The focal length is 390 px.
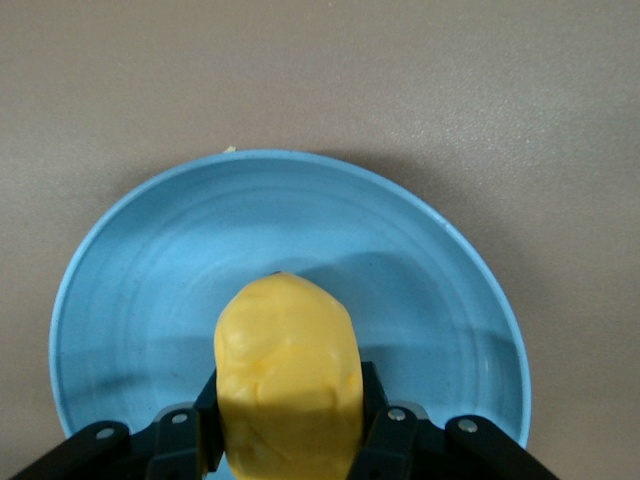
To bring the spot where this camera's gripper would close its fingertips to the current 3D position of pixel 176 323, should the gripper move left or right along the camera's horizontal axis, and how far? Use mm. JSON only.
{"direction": "left", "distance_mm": 56}

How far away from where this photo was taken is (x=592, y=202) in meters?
0.148

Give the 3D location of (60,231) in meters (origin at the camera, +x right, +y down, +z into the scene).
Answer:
(-0.126, -0.005, 0.184)

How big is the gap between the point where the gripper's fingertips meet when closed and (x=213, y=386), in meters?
0.040

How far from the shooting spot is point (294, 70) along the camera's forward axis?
0.155 metres

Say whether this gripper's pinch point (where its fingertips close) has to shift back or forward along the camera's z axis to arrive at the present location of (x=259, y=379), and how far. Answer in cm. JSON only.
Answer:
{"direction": "back", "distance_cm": 4.2}

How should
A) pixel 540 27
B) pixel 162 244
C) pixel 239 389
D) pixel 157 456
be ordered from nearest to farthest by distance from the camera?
pixel 157 456, pixel 239 389, pixel 540 27, pixel 162 244

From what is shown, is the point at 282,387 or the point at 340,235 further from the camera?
the point at 340,235

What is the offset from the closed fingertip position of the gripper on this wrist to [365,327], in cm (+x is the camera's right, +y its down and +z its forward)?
(2.9, -2.3, 0.2)

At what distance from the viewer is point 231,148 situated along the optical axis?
16.4 centimetres

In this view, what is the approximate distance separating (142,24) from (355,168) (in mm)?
110

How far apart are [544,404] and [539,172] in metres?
0.099

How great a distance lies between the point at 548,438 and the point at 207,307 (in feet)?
0.530

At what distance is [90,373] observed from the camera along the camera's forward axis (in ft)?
0.563

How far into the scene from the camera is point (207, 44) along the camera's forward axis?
15.8 centimetres

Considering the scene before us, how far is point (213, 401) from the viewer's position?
128mm

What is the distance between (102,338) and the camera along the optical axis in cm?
17.1

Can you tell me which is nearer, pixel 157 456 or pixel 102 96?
pixel 157 456

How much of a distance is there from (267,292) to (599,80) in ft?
0.470

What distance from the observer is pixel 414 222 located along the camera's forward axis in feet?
0.479

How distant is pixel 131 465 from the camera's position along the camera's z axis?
10.3 cm

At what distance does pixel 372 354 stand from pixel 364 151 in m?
0.086

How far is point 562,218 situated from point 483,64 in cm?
6.7

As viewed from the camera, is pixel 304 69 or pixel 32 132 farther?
pixel 32 132

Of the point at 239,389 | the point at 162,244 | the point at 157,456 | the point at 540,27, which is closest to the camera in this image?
the point at 157,456

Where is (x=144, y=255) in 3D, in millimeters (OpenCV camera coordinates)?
(-77, 6, 167)

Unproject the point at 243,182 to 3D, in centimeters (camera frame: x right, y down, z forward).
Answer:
(-3.2, -2.4, 15.5)
